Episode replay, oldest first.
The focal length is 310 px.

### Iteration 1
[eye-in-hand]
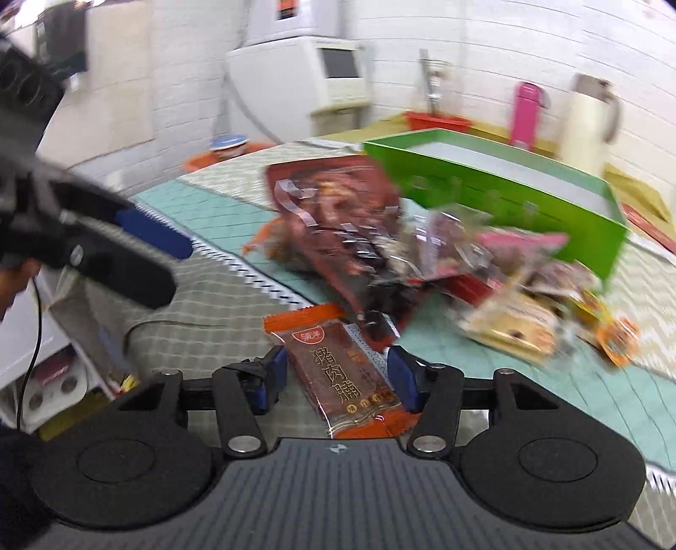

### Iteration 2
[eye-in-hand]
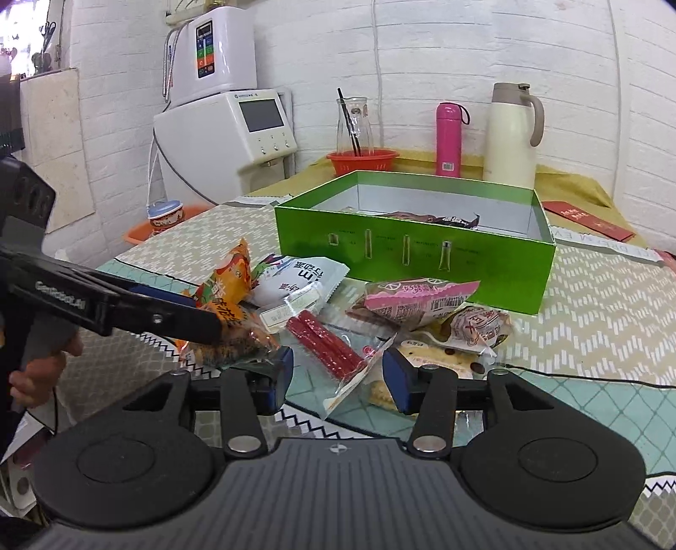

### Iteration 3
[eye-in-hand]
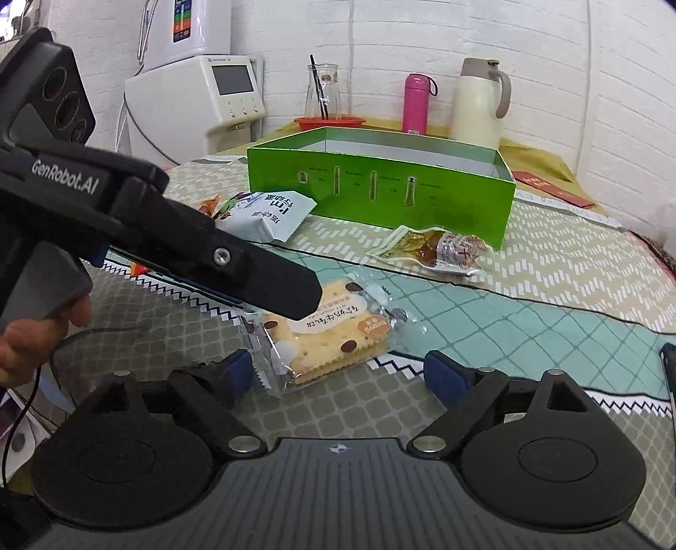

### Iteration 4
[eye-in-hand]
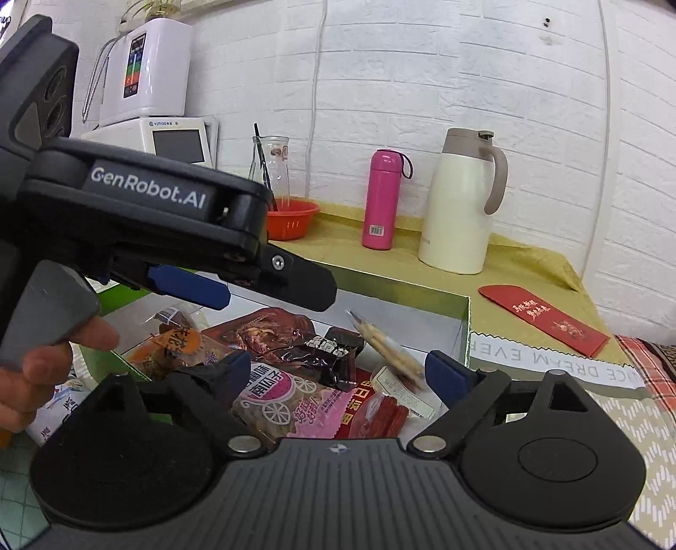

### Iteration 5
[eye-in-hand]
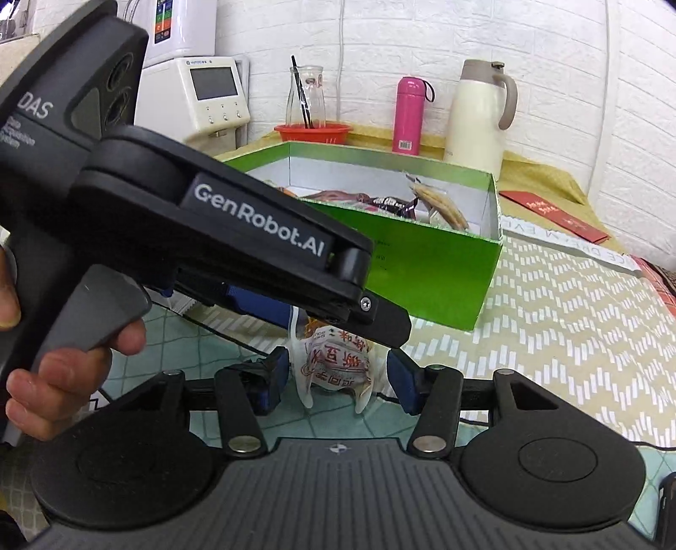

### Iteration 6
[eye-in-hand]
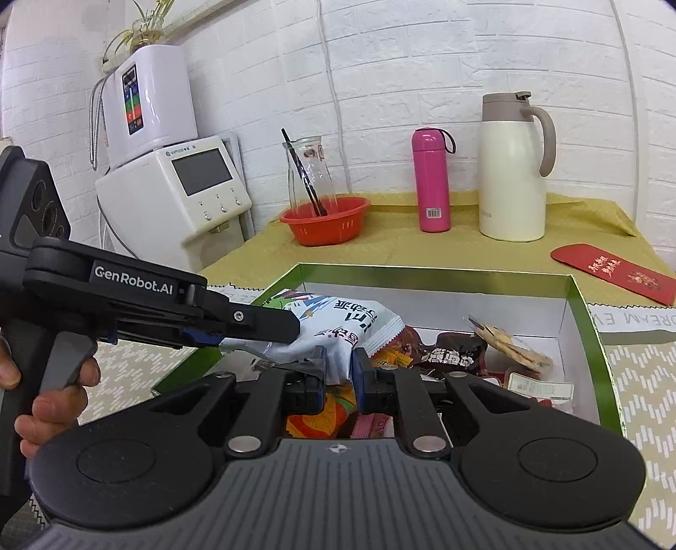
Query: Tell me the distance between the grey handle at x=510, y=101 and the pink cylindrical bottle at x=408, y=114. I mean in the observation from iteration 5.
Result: The straight-line distance between the grey handle at x=510, y=101 and the pink cylindrical bottle at x=408, y=114 is 9.2 in.
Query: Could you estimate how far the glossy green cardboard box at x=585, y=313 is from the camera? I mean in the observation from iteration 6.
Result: Judging by eye, the glossy green cardboard box at x=585, y=313 is 7.1 in from the camera.
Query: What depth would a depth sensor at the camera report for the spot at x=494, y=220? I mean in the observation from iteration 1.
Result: Relative to the camera, the spot at x=494, y=220 sits at a depth of 10.1 in.
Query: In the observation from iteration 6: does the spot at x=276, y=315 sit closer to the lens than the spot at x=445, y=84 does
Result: yes
